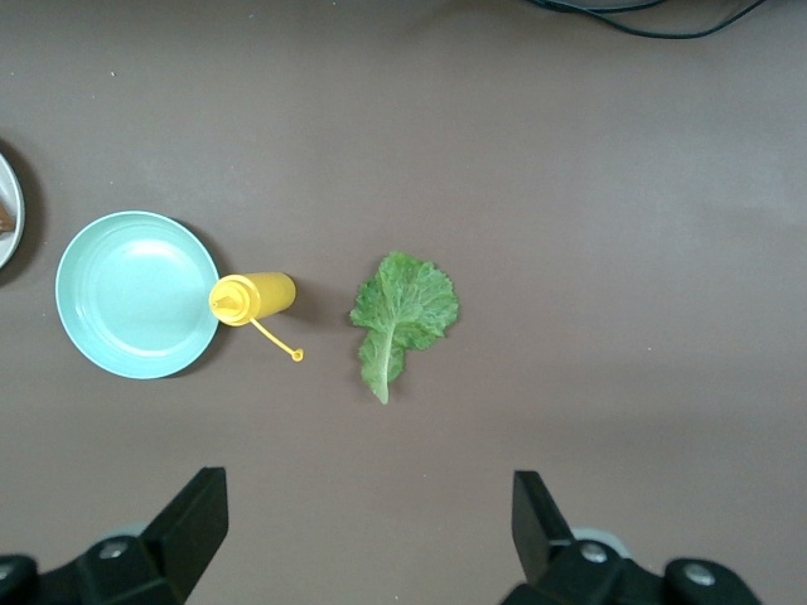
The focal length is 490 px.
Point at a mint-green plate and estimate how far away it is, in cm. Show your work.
Position in the image: (139, 294)
Endpoints: (137, 211), (137, 378)
Apparent size = 378 - 211 = 167 px
Real size ~ 20.0 cm
Depth = focal length * real size / apparent size = 490 * 20.0 / 167 = 58.7 cm
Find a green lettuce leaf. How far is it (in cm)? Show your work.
Position in the image: (404, 309)
Endpoints: (360, 361), (438, 268)
Apparent size = sqrt((438 - 360)**2 + (361 - 268)**2) = 121 px
Real size ~ 14.3 cm
Depth = focal length * real size / apparent size = 490 * 14.3 / 121 = 57.9 cm
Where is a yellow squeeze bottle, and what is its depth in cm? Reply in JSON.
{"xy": [252, 299], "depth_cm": 44.8}
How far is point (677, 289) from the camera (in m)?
0.58
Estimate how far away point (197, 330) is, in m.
0.59
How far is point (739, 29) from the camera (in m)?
0.55
